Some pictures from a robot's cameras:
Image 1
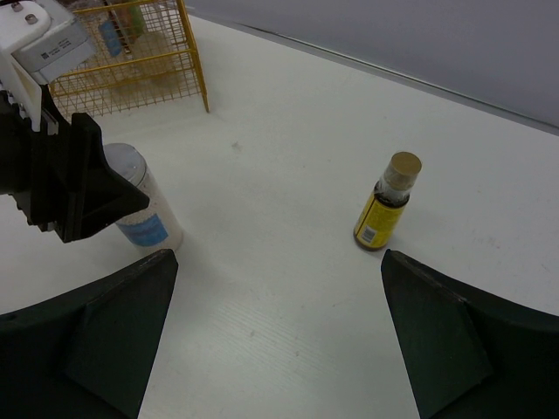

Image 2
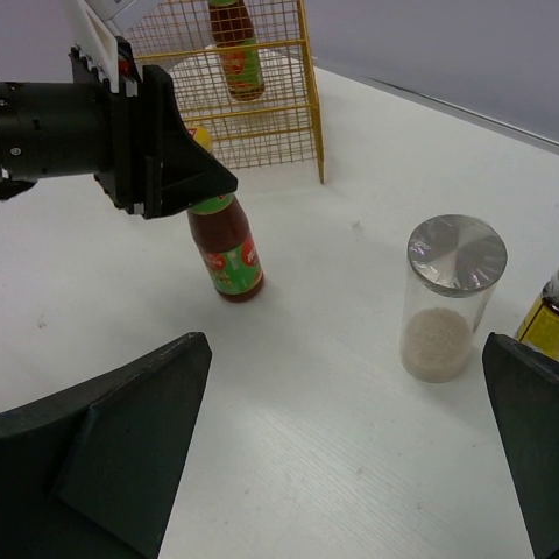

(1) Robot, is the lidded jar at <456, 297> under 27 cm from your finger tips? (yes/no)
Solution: yes
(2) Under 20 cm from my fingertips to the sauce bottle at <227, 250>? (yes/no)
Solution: no
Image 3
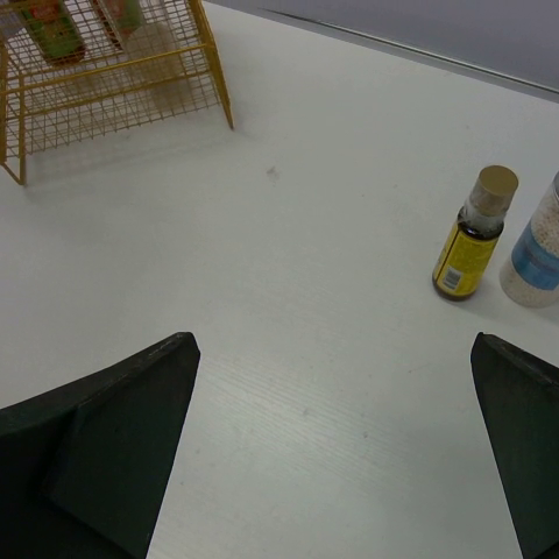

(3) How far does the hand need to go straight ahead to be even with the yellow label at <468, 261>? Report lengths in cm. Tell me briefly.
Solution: About 17.7 cm along the axis.
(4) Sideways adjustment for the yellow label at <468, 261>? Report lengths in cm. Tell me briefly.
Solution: Probably 11.2 cm right.
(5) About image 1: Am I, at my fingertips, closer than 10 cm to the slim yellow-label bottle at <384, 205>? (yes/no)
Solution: no
